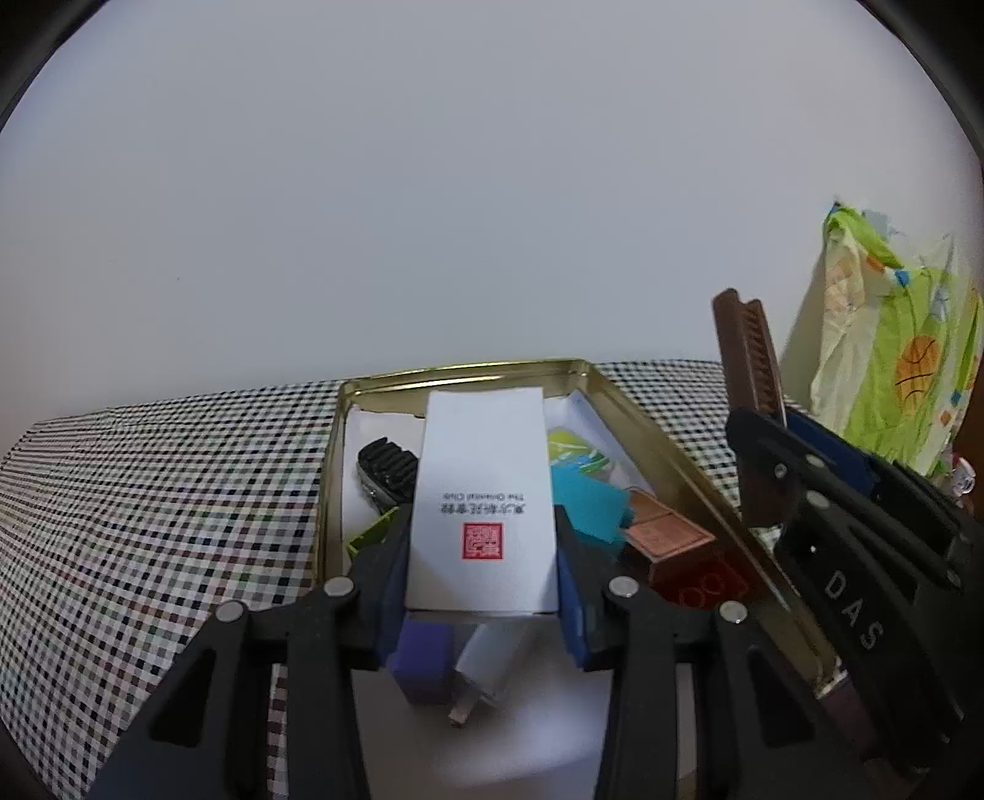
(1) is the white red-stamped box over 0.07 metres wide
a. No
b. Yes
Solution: a
